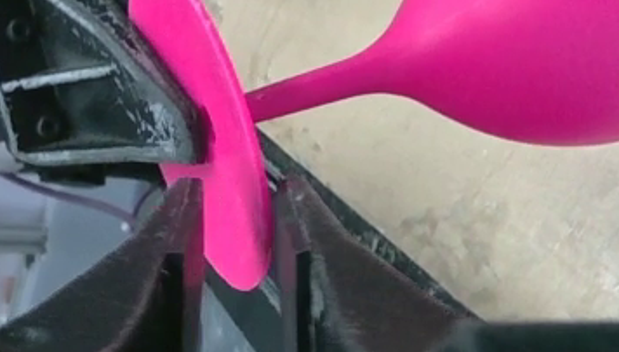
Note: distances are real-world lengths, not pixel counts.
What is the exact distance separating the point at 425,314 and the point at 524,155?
32.2cm

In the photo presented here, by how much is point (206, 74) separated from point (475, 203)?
0.279m

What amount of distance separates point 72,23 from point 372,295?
139 millimetres

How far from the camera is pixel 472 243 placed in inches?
16.28

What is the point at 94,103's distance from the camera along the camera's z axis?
20.1 centimetres

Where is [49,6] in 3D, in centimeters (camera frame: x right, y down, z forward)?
(-7.3, -4.7, 20.2)

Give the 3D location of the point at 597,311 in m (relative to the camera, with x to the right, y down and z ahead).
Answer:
(0.127, 0.059, 0.354)

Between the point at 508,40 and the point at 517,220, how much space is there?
0.239 m

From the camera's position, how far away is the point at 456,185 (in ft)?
1.387

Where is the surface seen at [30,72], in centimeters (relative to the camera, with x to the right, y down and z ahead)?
(-8.2, -3.0, 21.4)

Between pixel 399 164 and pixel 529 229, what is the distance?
100 millimetres

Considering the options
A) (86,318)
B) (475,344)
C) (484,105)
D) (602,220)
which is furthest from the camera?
(602,220)

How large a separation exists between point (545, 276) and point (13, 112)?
26.4 cm

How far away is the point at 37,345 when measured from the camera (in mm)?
63

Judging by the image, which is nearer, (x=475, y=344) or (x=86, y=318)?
(x=475, y=344)

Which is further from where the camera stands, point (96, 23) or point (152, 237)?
point (96, 23)

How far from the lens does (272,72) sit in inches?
22.67

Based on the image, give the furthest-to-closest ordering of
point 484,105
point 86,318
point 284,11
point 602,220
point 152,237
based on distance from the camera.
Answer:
point 284,11 → point 602,220 → point 484,105 → point 152,237 → point 86,318

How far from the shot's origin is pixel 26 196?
0.923 m

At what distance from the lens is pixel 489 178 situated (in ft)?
1.330

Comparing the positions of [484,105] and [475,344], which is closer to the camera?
[475,344]

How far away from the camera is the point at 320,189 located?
52.0cm

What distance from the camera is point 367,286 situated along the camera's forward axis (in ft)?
0.295
